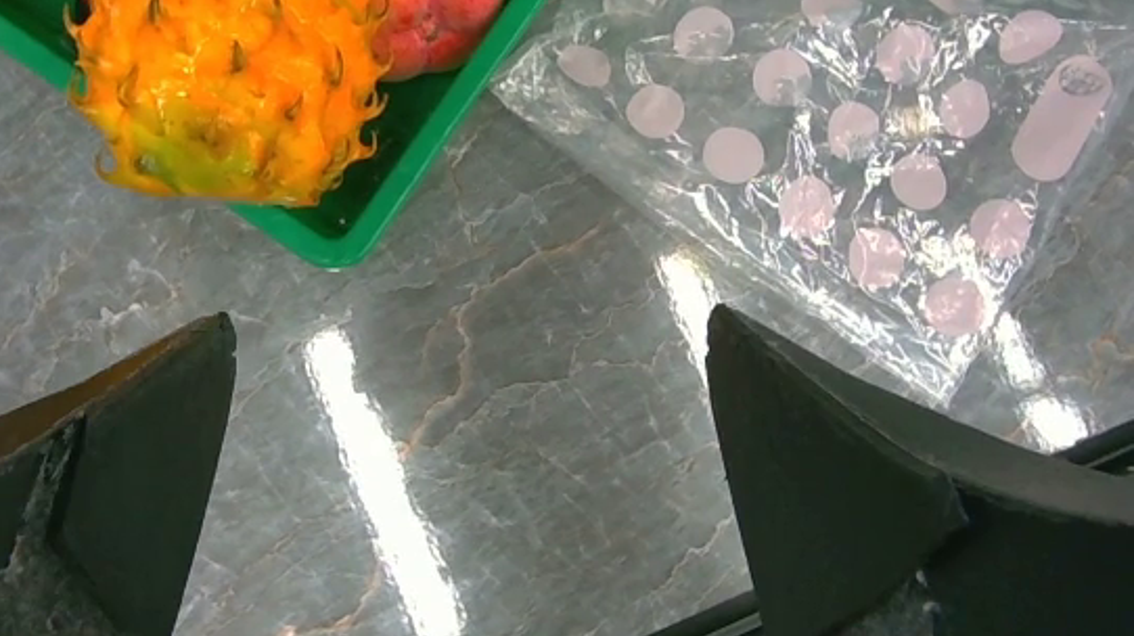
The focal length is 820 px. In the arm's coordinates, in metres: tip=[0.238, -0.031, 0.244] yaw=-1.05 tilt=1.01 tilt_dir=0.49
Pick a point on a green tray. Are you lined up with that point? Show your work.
Green tray: pixel (344, 233)
Where the gripper would land if lowered vertically: (457, 333)
Error right in the image ≈ -0.046 m
Error up in the image ≈ 0.041 m
Image right, in the arm's axes = (cos(yaw), sin(yaw)) = (cos(-1.05), sin(-1.05)) = (0.498, -0.867)
Image up, in the arm's axes = (-sin(yaw), cos(yaw)) = (0.867, 0.498)
Move = error right * image right + error up * image up = -0.046 * (0.498, -0.867) + 0.041 * (0.867, 0.498) = (0.013, 0.060) m
New position = tip + move = (0.238, -0.031) + (0.013, 0.060) = (0.251, 0.029) m
Distance to move = sqrt(0.013^2 + 0.060^2) = 0.061 m
Lined up (within 0.02 m)? 0.061 >= 0.02, so no
